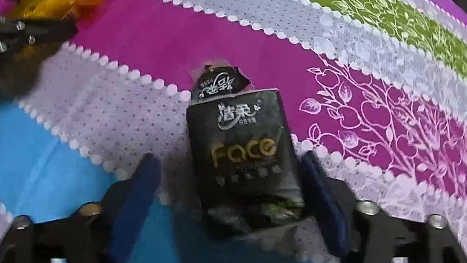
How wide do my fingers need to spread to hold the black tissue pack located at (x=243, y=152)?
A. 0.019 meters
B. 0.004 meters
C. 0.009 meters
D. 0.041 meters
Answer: D. 0.041 meters
